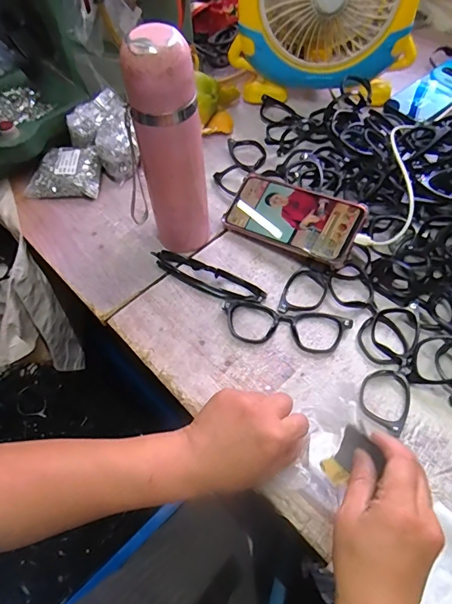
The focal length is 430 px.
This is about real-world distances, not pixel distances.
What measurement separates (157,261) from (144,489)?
10.95 inches

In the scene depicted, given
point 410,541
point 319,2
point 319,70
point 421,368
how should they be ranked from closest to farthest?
point 410,541, point 421,368, point 319,2, point 319,70

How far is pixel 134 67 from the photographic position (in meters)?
0.346

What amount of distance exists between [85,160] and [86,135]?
32 mm

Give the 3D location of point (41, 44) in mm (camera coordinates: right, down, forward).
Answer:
(-267, -371, 622)

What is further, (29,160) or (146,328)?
(29,160)

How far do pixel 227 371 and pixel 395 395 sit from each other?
0.563 ft

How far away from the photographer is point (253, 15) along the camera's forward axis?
0.608 m

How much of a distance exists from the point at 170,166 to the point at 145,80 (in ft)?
0.290

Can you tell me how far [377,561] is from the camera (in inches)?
10.80

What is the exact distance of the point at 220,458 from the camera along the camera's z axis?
337 mm

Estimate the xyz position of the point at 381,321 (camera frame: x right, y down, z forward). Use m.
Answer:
(0.169, 0.021, 0.469)

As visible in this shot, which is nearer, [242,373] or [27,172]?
[242,373]

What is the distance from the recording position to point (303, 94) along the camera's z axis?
707 millimetres

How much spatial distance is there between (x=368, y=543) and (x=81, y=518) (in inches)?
8.14

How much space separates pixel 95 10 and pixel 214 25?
319 millimetres

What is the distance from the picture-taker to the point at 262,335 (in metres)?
0.474

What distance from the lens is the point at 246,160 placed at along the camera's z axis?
637 millimetres

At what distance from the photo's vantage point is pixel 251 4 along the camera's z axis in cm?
60.0

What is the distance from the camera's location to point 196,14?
78.5 cm

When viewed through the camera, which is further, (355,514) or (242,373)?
(242,373)

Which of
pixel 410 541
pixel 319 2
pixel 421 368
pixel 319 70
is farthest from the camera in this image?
pixel 319 70

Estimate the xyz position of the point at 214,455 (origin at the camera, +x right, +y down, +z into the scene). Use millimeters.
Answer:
(-9, 120, 337)
